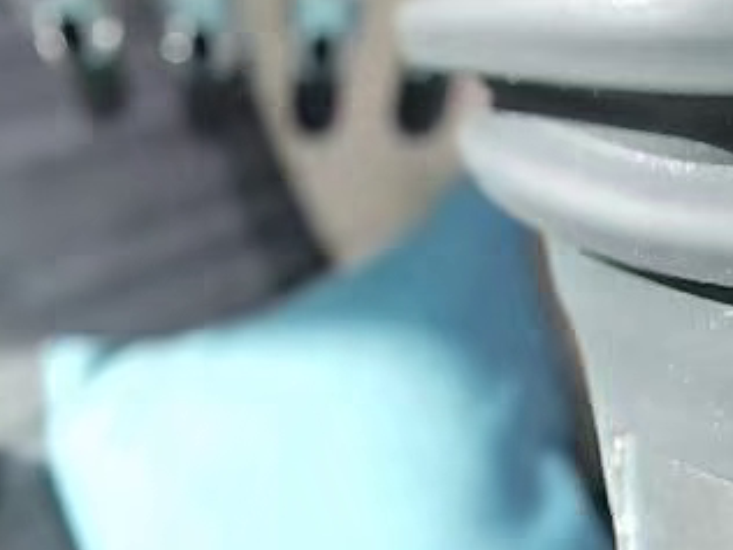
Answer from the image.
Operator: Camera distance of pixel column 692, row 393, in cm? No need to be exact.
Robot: roughly 9 centimetres
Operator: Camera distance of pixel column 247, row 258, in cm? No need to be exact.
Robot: roughly 62 centimetres
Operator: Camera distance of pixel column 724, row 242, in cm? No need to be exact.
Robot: roughly 7 centimetres
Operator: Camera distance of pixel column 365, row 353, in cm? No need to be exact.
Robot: roughly 35 centimetres
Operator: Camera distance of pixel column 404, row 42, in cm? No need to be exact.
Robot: roughly 8 centimetres
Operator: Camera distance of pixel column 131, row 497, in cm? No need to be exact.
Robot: roughly 42 centimetres
